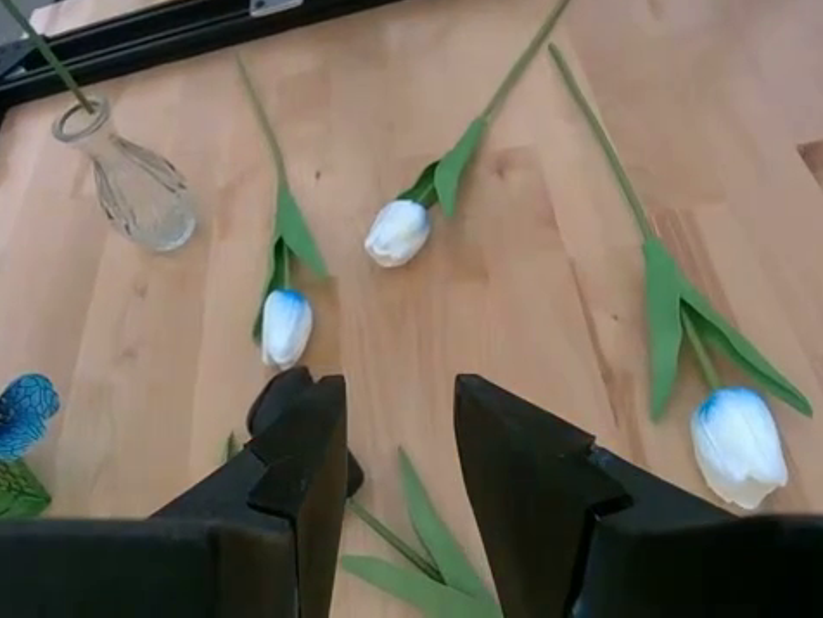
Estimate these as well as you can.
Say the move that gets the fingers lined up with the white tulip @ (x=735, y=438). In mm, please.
156 millimetres to the right and 77 millimetres down

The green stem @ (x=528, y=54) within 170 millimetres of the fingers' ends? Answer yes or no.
No

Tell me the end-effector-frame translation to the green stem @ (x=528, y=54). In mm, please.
129 millimetres to the right, 96 millimetres up and 378 millimetres forward

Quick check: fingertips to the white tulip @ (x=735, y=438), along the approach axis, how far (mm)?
109 millimetres

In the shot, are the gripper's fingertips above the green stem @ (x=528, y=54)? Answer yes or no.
No

